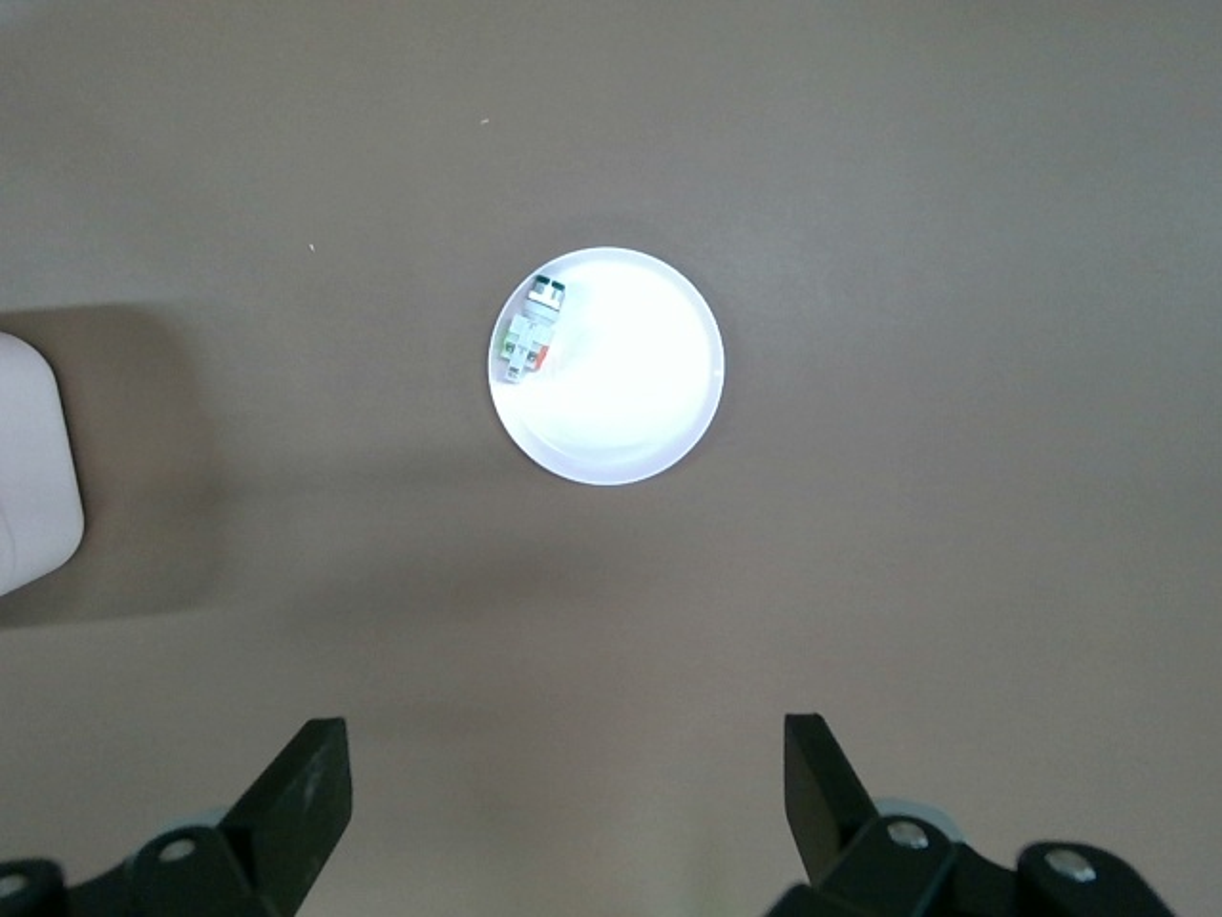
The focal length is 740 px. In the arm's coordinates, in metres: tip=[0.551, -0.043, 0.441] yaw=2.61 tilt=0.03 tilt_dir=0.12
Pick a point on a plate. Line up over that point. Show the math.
Plate: at (621, 400)
Going straight down, the gripper lands at: (607, 464)
Error right in the image ≈ 0.013 m
Error up in the image ≈ 0.052 m
Image right, in the arm's axes = (cos(yaw), sin(yaw)) = (cos(2.61), sin(2.61)) = (-0.862, 0.507)
Image up, in the arm's axes = (-sin(yaw), cos(yaw)) = (-0.507, -0.862)
Move = error right · image right + error up · image up = 0.013 · (-0.862, 0.507) + 0.052 · (-0.507, -0.862) = (-0.038, -0.038) m
Goal = tip + move = (0.551, -0.043) + (-0.038, -0.038) = (0.513, -0.081) m
Length of the move = √((-0.038)² + (-0.038)²) = 0.054 m
Lined up to begin with (within 0.02 m)? 0.054 ≥ 0.02, so no
